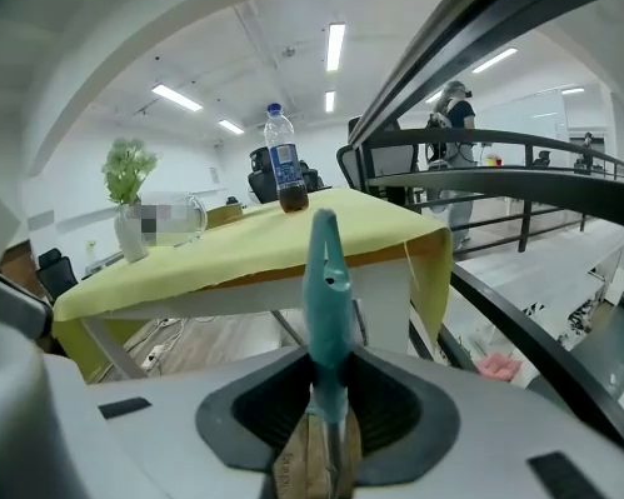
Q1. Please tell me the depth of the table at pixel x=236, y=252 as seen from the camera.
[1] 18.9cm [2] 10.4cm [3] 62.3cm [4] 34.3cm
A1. [1] 18.9cm

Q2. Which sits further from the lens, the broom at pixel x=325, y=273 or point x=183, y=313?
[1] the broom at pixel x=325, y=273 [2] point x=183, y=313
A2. [2] point x=183, y=313

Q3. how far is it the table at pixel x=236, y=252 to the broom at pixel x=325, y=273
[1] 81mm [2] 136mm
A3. [2] 136mm

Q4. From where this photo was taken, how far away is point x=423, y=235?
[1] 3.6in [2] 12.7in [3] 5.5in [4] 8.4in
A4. [3] 5.5in

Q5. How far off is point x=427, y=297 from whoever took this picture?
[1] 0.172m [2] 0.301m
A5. [1] 0.172m

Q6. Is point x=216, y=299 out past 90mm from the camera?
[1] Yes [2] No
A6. [1] Yes

